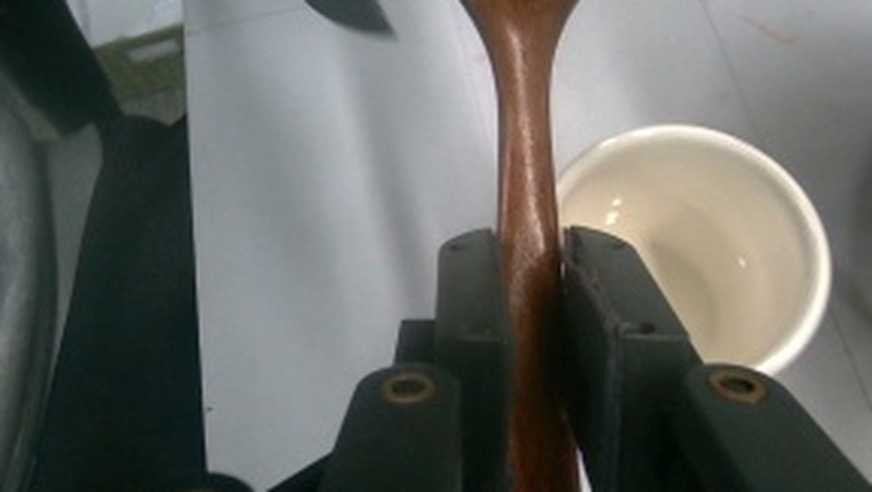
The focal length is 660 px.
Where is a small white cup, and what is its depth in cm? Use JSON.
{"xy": [674, 188], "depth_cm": 17.2}
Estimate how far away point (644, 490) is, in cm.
7.5
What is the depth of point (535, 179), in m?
0.097
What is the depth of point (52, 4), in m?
0.394
